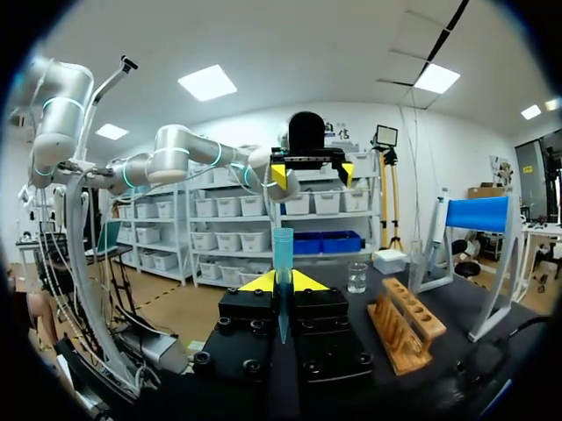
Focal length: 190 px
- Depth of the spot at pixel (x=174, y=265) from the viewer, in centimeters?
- 253.4 centimeters
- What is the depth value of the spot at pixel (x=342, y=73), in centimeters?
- 179.3 centimeters
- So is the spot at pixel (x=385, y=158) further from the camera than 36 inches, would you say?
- yes
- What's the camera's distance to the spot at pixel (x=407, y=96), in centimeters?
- 201.8 centimeters
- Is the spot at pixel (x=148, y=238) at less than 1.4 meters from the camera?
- no
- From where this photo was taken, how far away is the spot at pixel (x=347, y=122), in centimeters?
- 244.7 centimeters
